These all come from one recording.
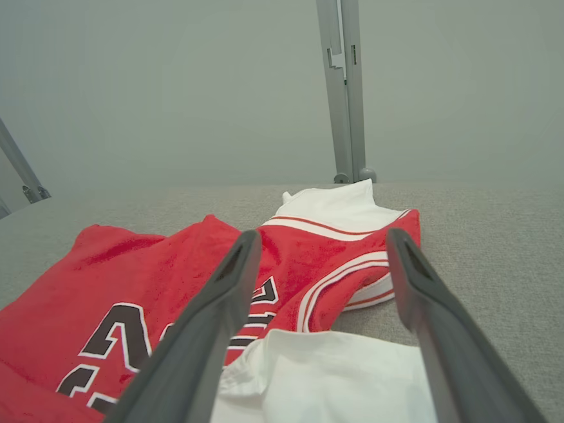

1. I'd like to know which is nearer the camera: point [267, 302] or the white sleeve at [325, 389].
It looks like the white sleeve at [325, 389] is nearer.
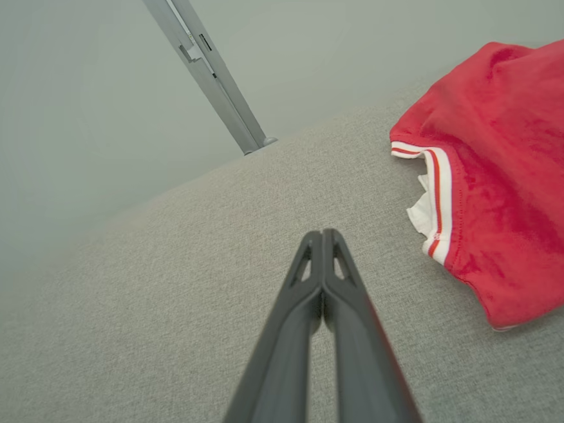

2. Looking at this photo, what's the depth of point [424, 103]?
279 mm or so.
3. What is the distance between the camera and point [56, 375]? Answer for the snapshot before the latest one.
Roughly 232 mm from the viewpoint.
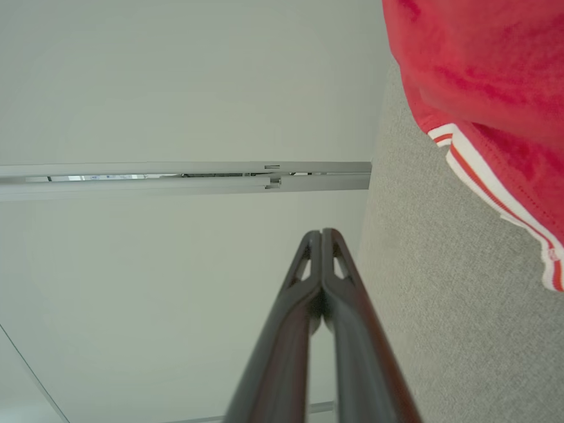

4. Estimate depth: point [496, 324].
The depth is 185 mm.
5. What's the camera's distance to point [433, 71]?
155 mm from the camera.
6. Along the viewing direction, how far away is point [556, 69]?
101 mm from the camera.
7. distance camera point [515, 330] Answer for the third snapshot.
Maybe 171 mm.
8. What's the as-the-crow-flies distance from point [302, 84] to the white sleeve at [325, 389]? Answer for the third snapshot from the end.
Roughly 621 mm in a straight line.
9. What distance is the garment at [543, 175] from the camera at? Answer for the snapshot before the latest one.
Around 170 mm.
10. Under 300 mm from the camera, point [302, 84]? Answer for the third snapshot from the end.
no
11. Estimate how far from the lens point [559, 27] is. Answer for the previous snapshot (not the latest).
656 mm.
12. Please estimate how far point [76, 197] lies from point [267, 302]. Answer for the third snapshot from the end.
Close to 484 mm.
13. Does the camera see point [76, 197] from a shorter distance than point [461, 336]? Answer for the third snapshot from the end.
no
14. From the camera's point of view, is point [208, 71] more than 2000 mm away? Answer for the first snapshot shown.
no
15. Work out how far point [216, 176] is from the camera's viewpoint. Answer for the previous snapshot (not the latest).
Point [216, 176] sits about 478 mm away.
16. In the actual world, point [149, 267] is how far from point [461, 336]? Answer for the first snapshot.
My estimate is 275 mm.
